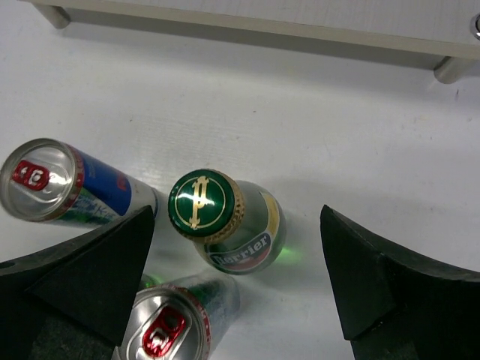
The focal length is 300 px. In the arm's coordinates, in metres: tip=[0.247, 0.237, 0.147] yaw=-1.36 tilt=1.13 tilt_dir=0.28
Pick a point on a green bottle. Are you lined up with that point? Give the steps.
Green bottle: at (232, 219)
Going straight down, the gripper lands at: (235, 215)
Error right in the image ≈ 0.008 m
Error up in the image ≈ -0.007 m
Image right, in the arm's axes = (cos(yaw), sin(yaw)) = (cos(-1.36), sin(-1.36)) = (0.209, -0.978)
Image up, in the arm's axes = (-sin(yaw), cos(yaw)) = (0.978, 0.209)
Move = error right · image right + error up · image up = 0.008 · (0.209, -0.978) + (-0.007) · (0.978, 0.209) = (-0.005, -0.009) m
Goal = tip + move = (0.247, 0.237) + (-0.005, -0.009) = (0.242, 0.228) m
Length of the move = √((-0.005)² + (-0.009)²) = 0.010 m
Lined up (within 0.02 m)? 0.010 < 0.02, so yes
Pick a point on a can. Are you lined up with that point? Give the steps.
Can: at (52, 183)
Going straight down, the gripper lands at: (235, 215)
Error right in the image ≈ -0.112 m
Error up in the image ≈ 0.021 m
Image right, in the arm's axes = (cos(yaw), sin(yaw)) = (cos(-1.36), sin(-1.36)) = (0.209, -0.978)
Image up, in the arm's axes = (-sin(yaw), cos(yaw)) = (0.978, 0.209)
Move = error right · image right + error up · image up = -0.112 · (0.209, -0.978) + 0.021 · (0.978, 0.209) = (-0.003, 0.114) m
Goal = tip + move = (0.247, 0.237) + (-0.003, 0.114) = (0.244, 0.351) m
Length of the move = √((-0.003)² + 0.114²) = 0.114 m
Lined up (within 0.02 m)? 0.114 ≥ 0.02, so no
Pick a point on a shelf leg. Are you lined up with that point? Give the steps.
Shelf leg: at (55, 14)
Going straight down, the gripper lands at: (235, 215)
Error right in the image ≈ -0.246 m
Error up in the image ≈ 0.260 m
Image right, in the arm's axes = (cos(yaw), sin(yaw)) = (cos(-1.36), sin(-1.36)) = (0.209, -0.978)
Image up, in the arm's axes = (-sin(yaw), cos(yaw)) = (0.978, 0.209)
Move = error right · image right + error up · image up = -0.246 · (0.209, -0.978) + 0.260 · (0.978, 0.209) = (0.203, 0.295) m
Goal = tip + move = (0.247, 0.237) + (0.203, 0.295) = (0.450, 0.532) m
Length of the move = √(0.203² + 0.295²) = 0.358 m
Lined up (within 0.02 m)? 0.358 ≥ 0.02, so no
